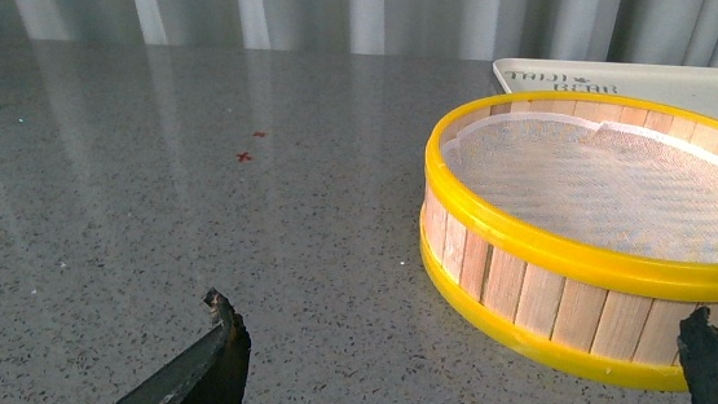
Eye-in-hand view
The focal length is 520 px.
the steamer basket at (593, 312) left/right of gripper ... right
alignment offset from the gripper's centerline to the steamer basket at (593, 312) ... right 6.8 centimeters, then down 7.2 centimeters
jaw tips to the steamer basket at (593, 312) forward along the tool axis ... 9.4 centimeters
